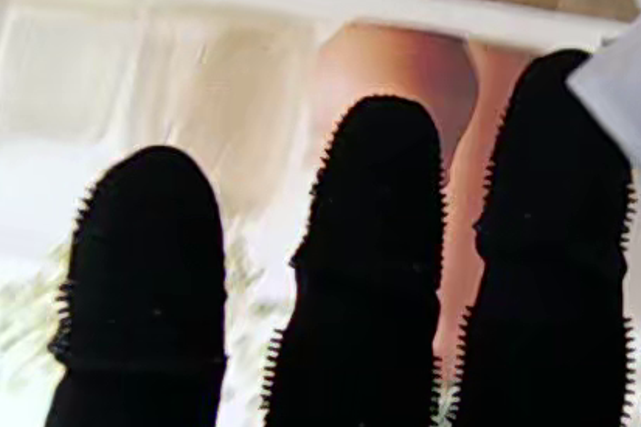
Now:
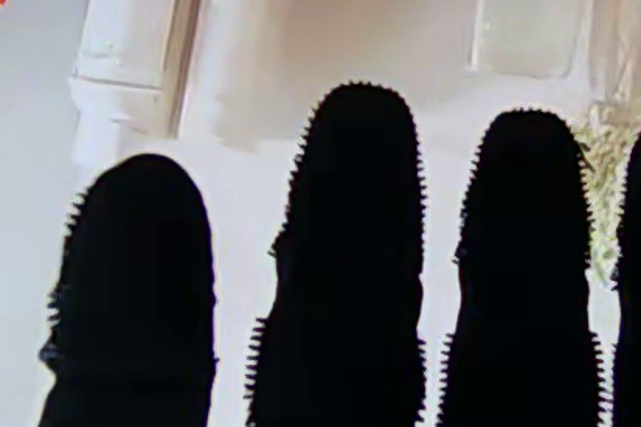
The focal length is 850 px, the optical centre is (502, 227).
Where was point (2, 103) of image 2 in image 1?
out of view
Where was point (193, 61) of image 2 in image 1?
out of view
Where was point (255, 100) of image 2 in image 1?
out of view
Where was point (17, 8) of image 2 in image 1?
out of view
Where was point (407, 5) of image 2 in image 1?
out of view
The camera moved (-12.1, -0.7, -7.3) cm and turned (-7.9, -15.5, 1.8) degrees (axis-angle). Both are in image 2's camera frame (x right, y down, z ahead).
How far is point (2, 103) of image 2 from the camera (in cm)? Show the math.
In image 1: out of view, so can't triangulate
Depth by eye ≈ 71.1 cm
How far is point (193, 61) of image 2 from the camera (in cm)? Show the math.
In image 1: out of view, so can't triangulate
Depth by eye ≈ 63.6 cm
